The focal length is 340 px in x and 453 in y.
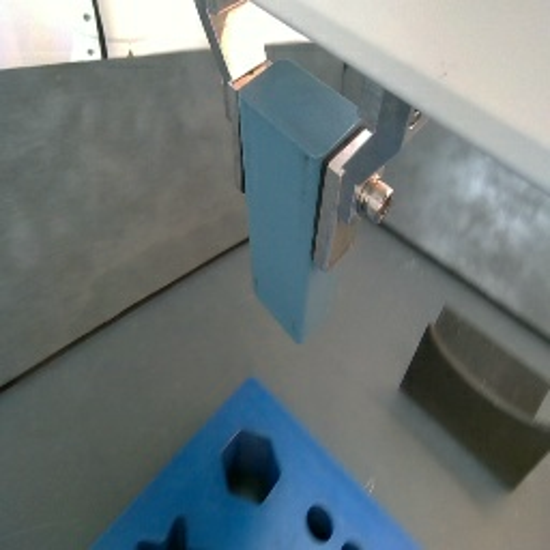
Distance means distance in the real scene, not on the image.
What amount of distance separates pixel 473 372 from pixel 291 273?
0.334 metres

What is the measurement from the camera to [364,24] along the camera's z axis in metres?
0.078

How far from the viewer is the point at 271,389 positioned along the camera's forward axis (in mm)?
345

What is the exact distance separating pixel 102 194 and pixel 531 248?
0.575 metres

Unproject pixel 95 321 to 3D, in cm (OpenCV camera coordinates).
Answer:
(-18.1, 3.4, 35.0)

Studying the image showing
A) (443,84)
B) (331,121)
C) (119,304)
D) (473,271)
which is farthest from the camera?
(473,271)

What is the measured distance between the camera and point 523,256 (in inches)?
19.04

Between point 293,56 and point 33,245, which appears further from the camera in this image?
point 293,56

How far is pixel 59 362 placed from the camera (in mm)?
326

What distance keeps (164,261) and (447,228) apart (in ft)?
1.414

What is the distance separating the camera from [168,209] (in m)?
0.413

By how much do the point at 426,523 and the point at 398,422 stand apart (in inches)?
2.93

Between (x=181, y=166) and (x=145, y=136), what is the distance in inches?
1.98

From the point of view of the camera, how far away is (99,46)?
19.37 inches

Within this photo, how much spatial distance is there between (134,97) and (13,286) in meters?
0.204

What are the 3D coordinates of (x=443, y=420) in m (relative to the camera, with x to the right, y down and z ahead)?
(0.180, 0.110, 0.343)

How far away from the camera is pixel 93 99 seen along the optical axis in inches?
14.45

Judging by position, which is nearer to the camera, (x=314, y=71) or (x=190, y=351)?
(x=190, y=351)

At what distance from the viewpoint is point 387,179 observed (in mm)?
586

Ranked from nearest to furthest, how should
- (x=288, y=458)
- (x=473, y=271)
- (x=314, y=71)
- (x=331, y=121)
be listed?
(x=331, y=121)
(x=288, y=458)
(x=473, y=271)
(x=314, y=71)

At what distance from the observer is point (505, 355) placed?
37.8cm

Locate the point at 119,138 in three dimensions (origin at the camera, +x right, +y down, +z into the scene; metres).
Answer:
(-0.170, -0.119, 0.381)

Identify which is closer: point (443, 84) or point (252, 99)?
point (443, 84)
